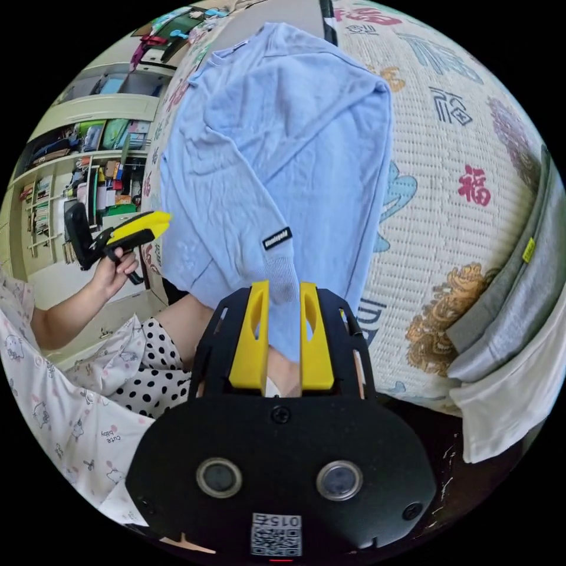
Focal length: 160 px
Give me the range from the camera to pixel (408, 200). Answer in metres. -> 0.174
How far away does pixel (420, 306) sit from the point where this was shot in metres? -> 0.205
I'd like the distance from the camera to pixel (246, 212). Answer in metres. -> 0.297
